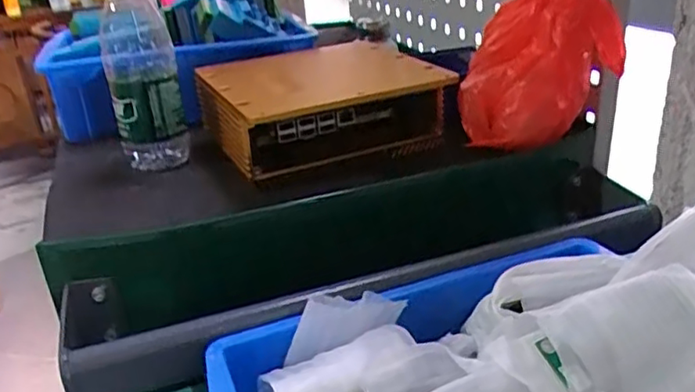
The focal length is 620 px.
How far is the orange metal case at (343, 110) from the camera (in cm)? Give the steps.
Opposite edges: (204, 124), (459, 80)
True size ≈ 24.0 cm
Apparent size = √((459 − 204)² + (124 − 80)²) = 259 px
Depth = focal length × true size / apparent size = 620 × 24.0 / 259 = 57.5 cm
